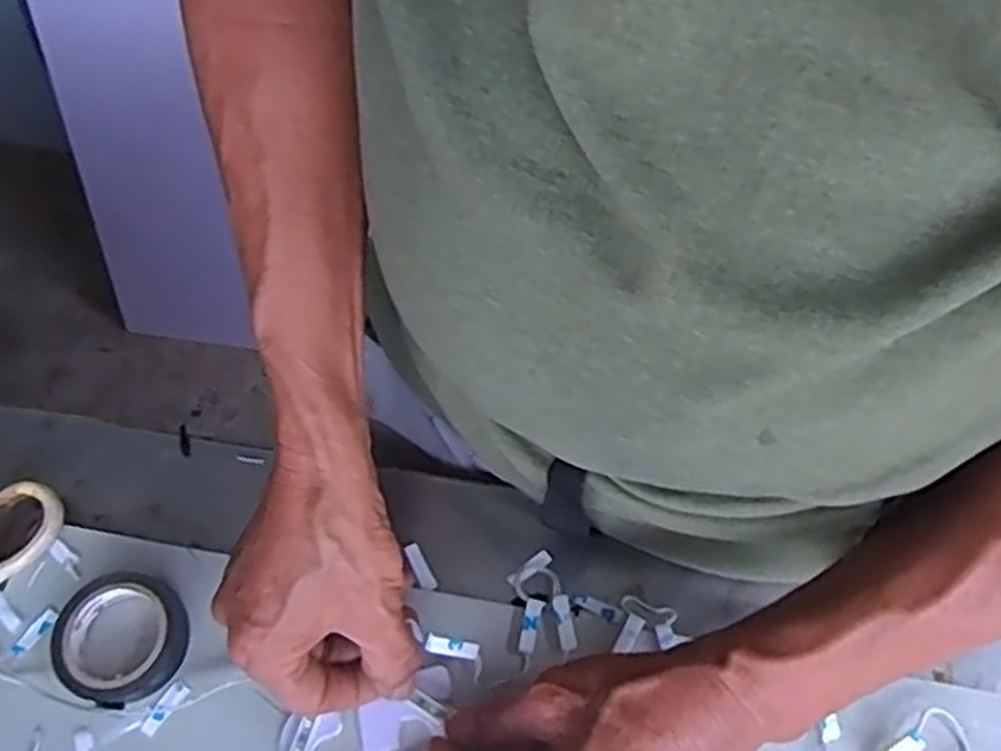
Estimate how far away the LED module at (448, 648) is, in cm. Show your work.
Edges: (424, 642), (479, 655)
Physical size ≈ 2.7 cm
Apparent size = √((479 − 424)² + (655 − 642)²) = 57 px
Focal length ≈ 850 px
Distance from the camera = focal length × physical size / apparent size = 850 × 2.7 / 57 = 40.3 cm
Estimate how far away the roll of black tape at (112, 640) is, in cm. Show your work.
Edges: (50, 640), (189, 640)
Physical size ≈ 6.7 cm
Apparent size = 189 − 50 = 139 px
Distance from the camera = focal length × physical size / apparent size = 850 × 6.7 / 139 = 41.0 cm
